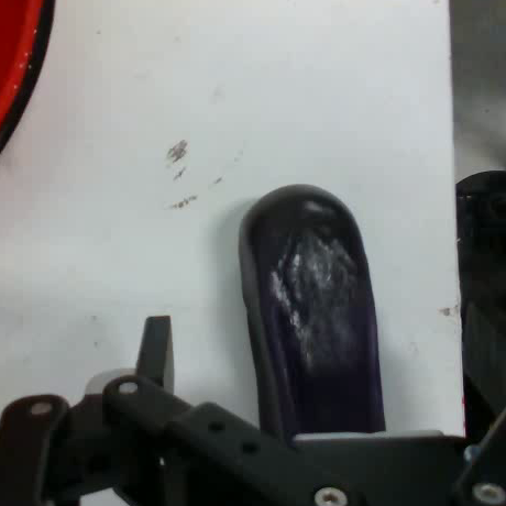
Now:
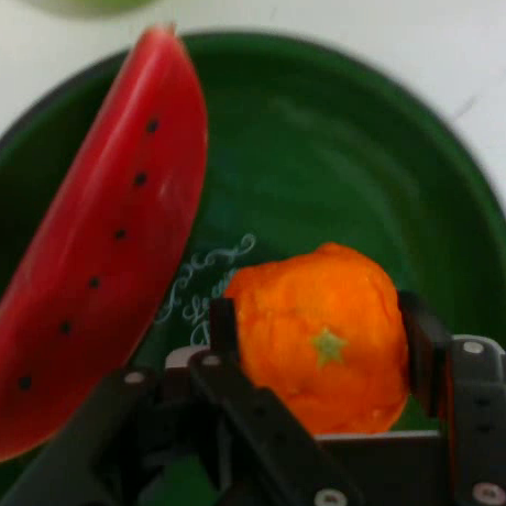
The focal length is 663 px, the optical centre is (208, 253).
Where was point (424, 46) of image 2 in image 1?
out of view
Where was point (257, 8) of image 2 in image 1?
out of view
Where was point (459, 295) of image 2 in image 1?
out of view
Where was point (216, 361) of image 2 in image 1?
on the gripper
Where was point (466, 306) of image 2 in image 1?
out of view
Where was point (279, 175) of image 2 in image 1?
out of view
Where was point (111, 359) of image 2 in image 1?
out of view
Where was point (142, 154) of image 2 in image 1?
out of view
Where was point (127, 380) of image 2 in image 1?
on the gripper
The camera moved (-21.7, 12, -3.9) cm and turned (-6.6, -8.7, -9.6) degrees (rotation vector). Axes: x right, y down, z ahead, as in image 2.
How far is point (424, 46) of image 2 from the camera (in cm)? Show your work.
In image 1: out of view, so can't triangulate
Depth ≈ 27.5 cm
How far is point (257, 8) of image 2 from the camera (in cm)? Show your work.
In image 1: out of view, so can't triangulate
Depth ≈ 27.7 cm
